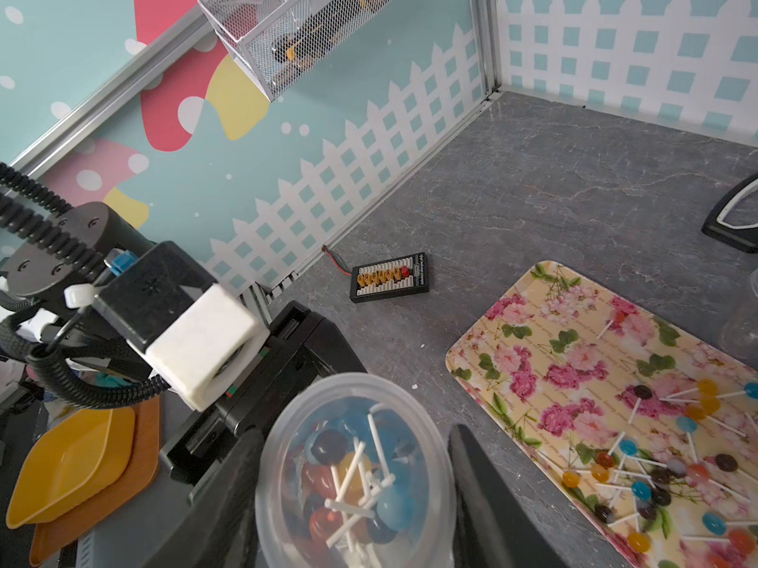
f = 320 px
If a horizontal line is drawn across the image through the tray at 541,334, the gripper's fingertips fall below it.
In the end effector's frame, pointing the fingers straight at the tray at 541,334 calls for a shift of 0.255 m to the right and 0.168 m down.
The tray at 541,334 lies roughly 0.419 m from the fingertips.
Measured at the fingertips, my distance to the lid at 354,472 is 0.007 m.
